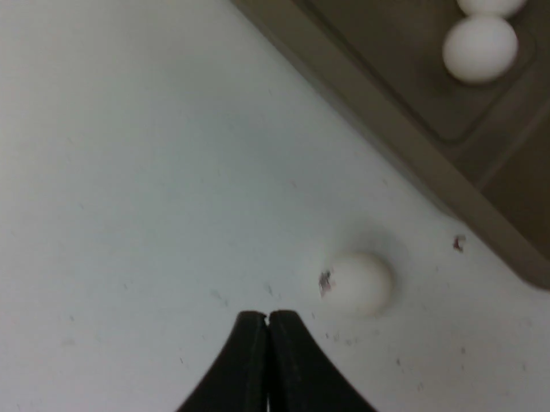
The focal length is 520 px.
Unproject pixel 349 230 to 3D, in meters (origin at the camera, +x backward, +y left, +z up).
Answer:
(-0.310, -0.044, -0.014)

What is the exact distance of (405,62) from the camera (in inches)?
12.43

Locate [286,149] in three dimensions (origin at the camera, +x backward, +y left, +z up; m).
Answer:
(-0.297, -0.006, 0.033)

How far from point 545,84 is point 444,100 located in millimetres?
73

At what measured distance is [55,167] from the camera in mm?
260

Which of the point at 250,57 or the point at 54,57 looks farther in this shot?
the point at 250,57

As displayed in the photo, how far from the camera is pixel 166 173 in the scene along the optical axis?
0.909 ft

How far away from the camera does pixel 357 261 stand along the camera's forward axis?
0.30 m

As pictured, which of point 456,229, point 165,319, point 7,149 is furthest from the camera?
point 456,229

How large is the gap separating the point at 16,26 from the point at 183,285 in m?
0.16

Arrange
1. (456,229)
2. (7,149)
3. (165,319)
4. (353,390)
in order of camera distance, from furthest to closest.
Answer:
(456,229)
(165,319)
(7,149)
(353,390)

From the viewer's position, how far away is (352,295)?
0.30 meters

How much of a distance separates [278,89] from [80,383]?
7.53 inches

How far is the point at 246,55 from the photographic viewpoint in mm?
290

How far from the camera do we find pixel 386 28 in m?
0.31

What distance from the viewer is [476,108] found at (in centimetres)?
33.1

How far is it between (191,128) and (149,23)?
0.193ft

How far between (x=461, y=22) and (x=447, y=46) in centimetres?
2.9

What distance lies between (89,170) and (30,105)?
43 millimetres

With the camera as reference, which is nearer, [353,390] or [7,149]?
[353,390]

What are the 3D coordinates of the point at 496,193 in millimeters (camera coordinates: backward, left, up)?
(-304, -126, 7)

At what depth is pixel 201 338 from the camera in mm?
285
